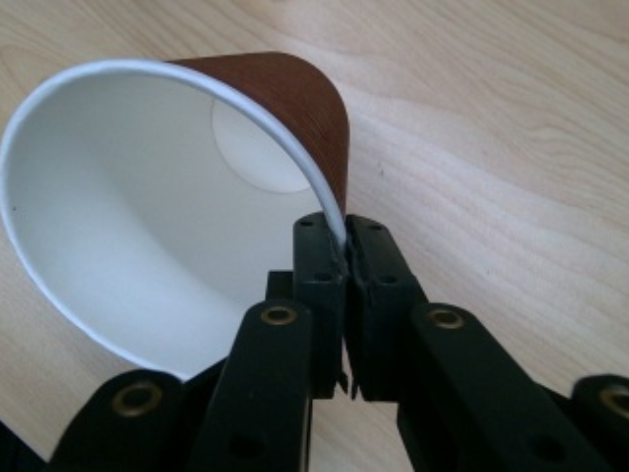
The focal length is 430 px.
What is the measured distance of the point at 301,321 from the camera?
0.071 metres

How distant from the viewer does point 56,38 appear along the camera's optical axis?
0.228 meters

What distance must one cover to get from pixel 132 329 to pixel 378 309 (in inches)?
4.01

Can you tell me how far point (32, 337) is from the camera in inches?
8.16

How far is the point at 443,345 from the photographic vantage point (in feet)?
0.218

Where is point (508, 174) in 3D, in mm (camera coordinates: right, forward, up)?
(103, 229, 33)

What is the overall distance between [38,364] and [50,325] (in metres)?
0.020

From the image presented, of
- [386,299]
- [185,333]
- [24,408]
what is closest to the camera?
[386,299]

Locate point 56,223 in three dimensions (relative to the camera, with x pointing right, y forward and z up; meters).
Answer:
(-0.082, 0.132, 0.004)

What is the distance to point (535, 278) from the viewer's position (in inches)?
8.77

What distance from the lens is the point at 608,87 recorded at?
0.238 meters

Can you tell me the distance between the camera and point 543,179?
0.753 ft

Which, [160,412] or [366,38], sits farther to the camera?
[366,38]

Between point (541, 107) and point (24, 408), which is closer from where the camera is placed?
point (24, 408)

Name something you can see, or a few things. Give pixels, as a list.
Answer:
- cup (181, 197)

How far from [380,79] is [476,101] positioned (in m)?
0.054

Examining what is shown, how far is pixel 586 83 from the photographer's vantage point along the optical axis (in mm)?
238
